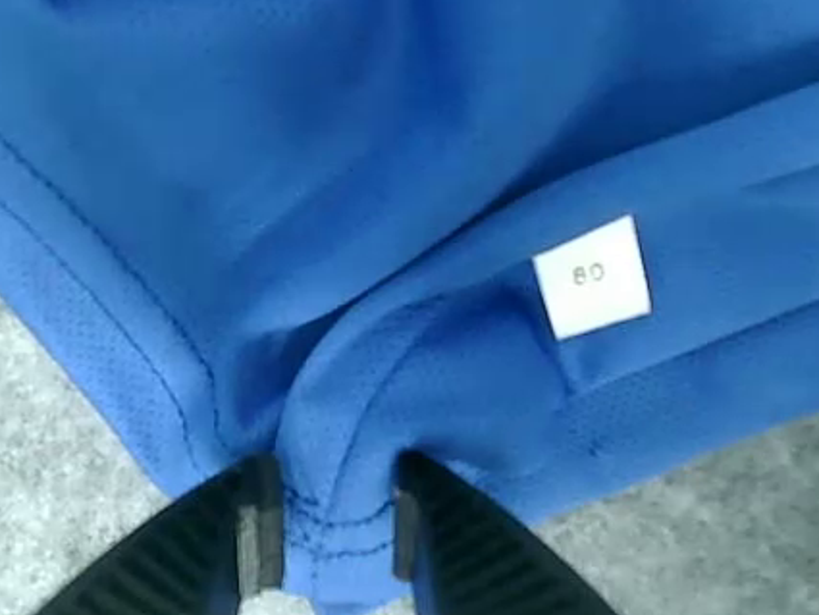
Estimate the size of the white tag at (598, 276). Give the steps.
Physical size ≈ 1.5 cm
Opposite edges: (542, 294), (641, 263)
Apparent size = sqrt((641 - 542)^2 + (294 - 263)^2) = 104 px
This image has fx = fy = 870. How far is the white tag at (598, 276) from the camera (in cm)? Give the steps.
Distance from the camera = focal length * physical size / apparent size = 870 * 1.5 / 104 = 12.5 cm
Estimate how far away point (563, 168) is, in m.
0.122
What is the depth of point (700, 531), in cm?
16.0
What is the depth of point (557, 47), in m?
0.114
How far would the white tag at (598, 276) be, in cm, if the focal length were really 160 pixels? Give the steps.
Distance from the camera = focal length * physical size / apparent size = 160 * 1.5 / 104 = 2.3 cm
